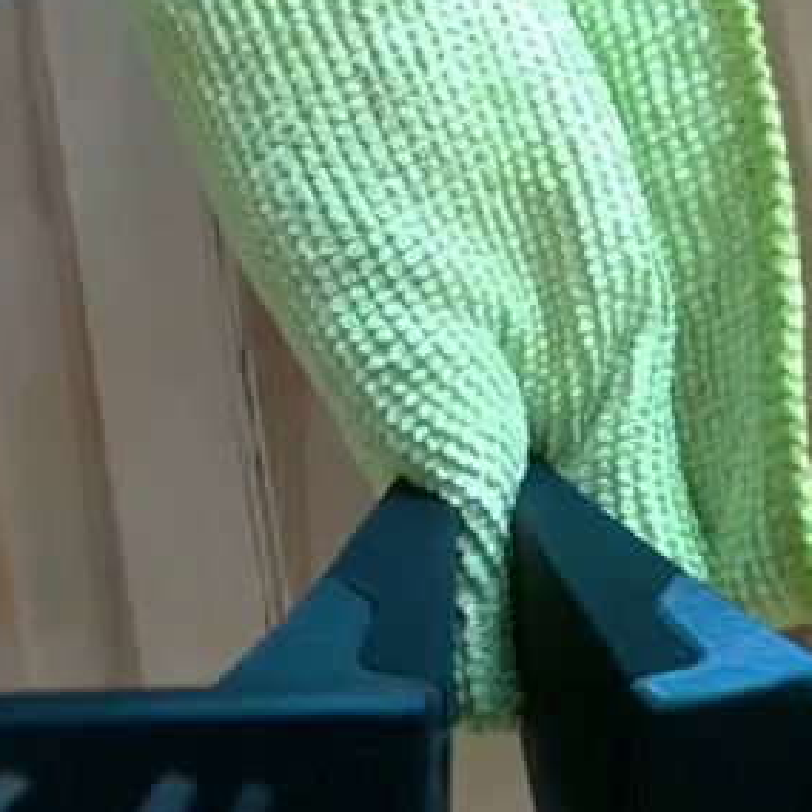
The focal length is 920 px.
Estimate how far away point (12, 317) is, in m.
0.19
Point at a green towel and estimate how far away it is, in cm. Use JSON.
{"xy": [451, 15], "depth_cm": 10.7}
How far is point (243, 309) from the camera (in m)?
0.15
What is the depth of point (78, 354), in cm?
17.8
